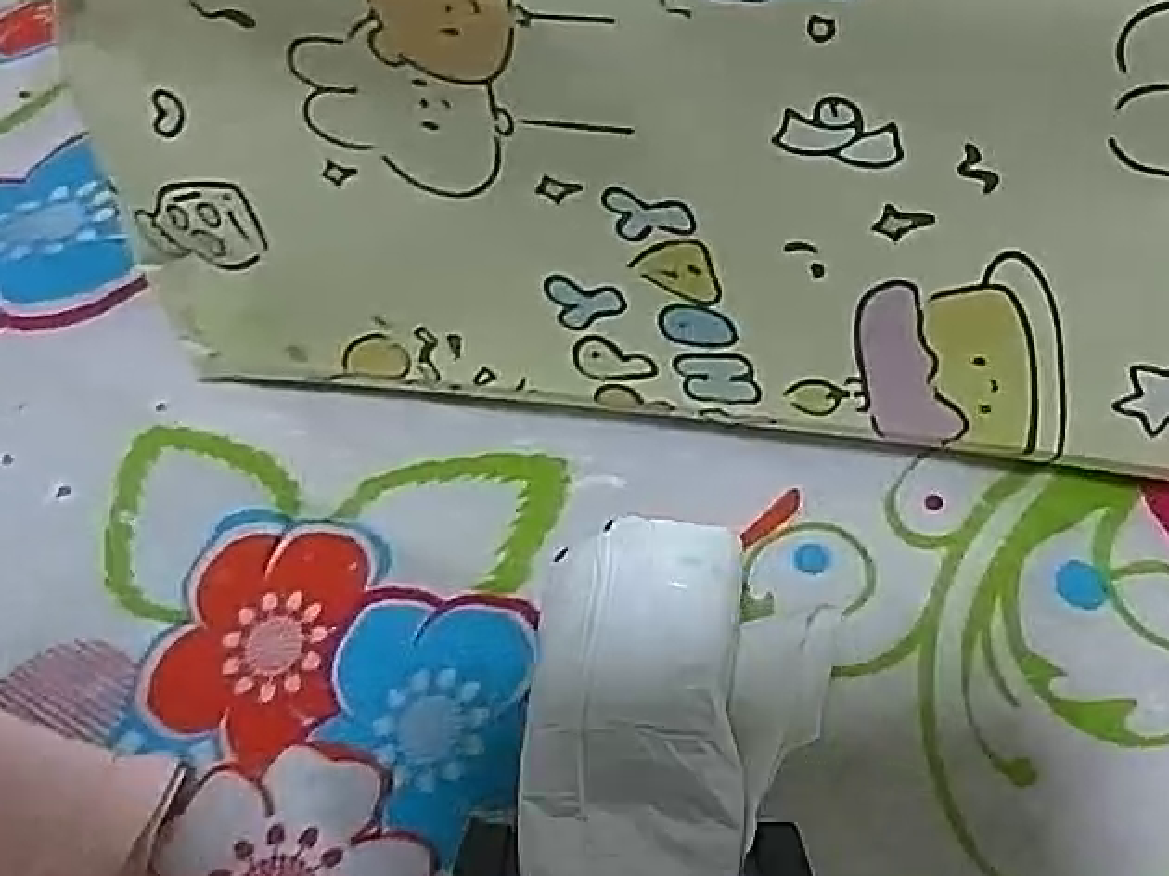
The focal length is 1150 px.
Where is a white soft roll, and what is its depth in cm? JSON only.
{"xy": [670, 711], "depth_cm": 11.7}
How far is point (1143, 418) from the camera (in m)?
0.158
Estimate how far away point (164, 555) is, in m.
0.172
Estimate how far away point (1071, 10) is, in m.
0.110
